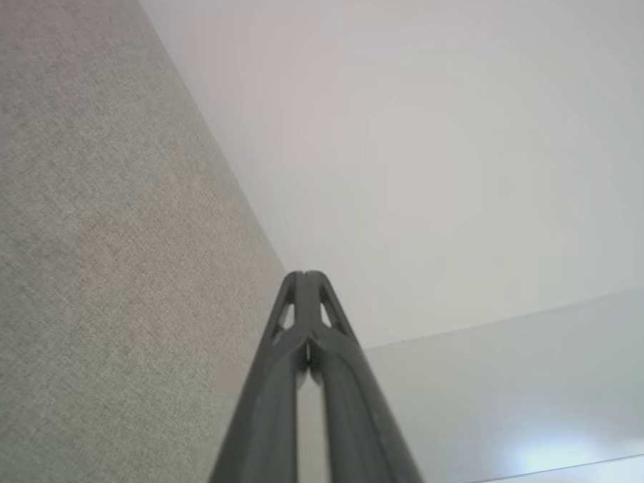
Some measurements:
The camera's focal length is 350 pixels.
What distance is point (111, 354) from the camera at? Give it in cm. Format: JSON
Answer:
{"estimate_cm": 18}
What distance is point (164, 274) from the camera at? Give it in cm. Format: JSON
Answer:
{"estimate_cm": 23}
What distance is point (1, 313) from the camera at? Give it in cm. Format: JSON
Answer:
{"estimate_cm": 14}
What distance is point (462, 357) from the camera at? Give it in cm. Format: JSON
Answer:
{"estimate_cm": 88}
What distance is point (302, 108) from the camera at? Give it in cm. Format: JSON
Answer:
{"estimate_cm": 55}
